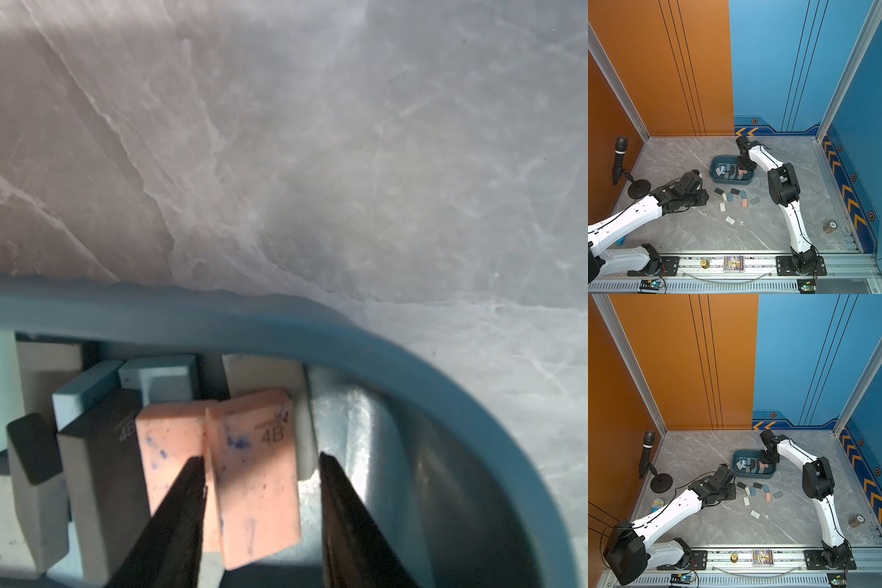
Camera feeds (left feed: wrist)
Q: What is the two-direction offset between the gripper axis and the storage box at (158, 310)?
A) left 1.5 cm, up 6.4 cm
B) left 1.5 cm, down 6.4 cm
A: A
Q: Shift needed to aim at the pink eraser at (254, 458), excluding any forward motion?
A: Left 0.3 cm, up 0.6 cm
